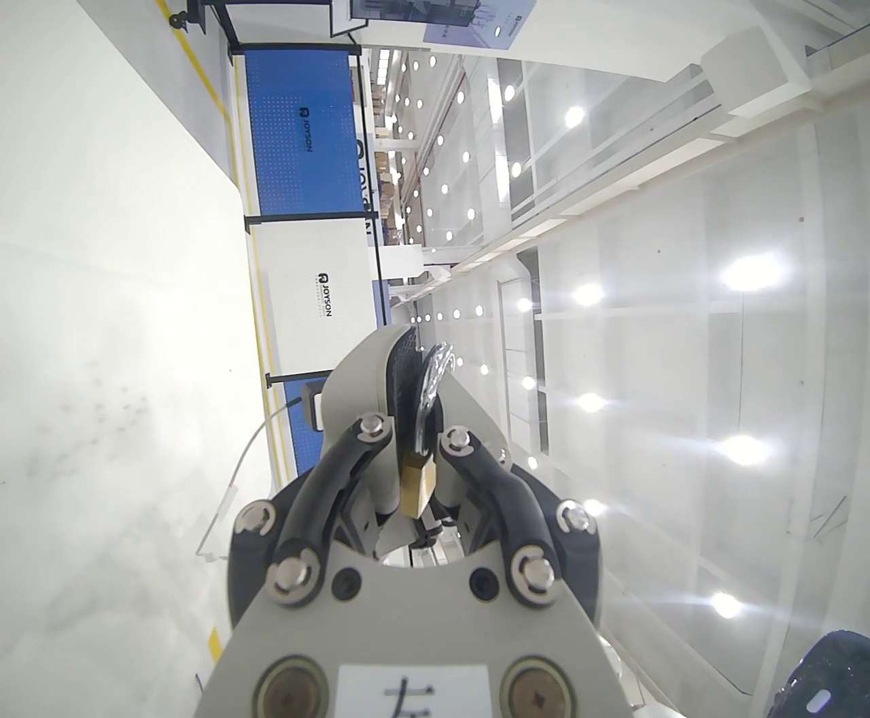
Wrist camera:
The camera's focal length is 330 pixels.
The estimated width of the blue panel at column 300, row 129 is 0.87 m.
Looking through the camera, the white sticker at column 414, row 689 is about 0.05 m away.
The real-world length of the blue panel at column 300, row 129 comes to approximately 1.38 m.
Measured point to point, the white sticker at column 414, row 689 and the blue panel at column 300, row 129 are 3.47 m apart.
